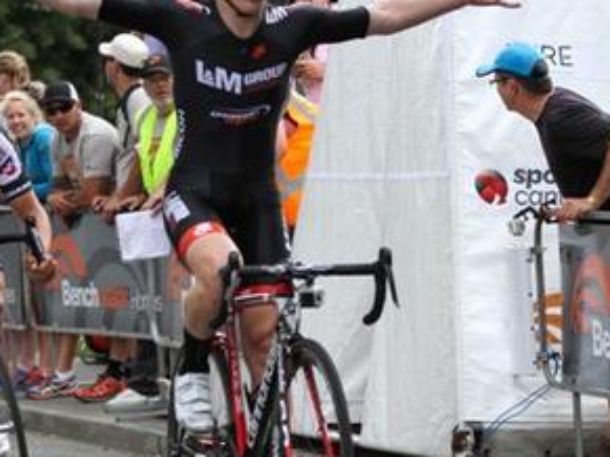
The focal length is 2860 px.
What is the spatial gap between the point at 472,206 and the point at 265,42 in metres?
3.19

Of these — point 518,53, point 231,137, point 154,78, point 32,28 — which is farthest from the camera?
point 32,28

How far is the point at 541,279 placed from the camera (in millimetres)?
13357

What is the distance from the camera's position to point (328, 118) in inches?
579

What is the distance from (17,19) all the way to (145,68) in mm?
47872

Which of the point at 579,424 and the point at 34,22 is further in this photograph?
the point at 34,22

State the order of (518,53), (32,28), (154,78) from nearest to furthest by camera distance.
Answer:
(518,53)
(154,78)
(32,28)

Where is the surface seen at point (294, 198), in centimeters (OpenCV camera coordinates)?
(-6, -17, 1578)

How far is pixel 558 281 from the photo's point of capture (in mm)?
13727

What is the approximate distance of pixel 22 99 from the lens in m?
18.6

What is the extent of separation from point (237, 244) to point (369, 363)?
3548mm

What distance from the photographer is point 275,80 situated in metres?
10.7

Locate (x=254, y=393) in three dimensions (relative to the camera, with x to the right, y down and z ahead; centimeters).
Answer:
(-19, 61, 1063)

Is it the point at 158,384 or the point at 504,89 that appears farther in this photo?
the point at 158,384

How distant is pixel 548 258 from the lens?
13.9 m

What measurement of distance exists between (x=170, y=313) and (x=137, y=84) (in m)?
1.61

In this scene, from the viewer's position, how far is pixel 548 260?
13.9 m

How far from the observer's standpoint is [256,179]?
426 inches

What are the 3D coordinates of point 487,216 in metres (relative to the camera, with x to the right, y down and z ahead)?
(0.88, -0.06, 13.76)

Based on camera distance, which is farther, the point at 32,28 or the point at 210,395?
the point at 32,28

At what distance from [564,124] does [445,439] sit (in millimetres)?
1643

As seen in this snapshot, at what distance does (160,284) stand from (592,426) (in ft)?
13.6

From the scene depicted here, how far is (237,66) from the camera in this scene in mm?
10667
